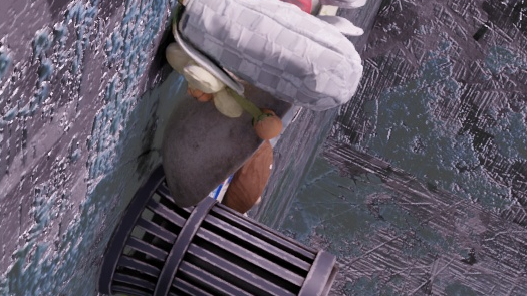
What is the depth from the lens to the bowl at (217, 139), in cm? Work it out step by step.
Edges: (266, 91), (176, 203)
True size across the view ≈ 14.8 cm
Size in the image = √((266 − 176)² + (203 − 91)²) = 144 px
Focal length ≈ 920 px
Depth = focal length × true size / size in the image = 920 × 14.8 / 144 = 94.6 cm
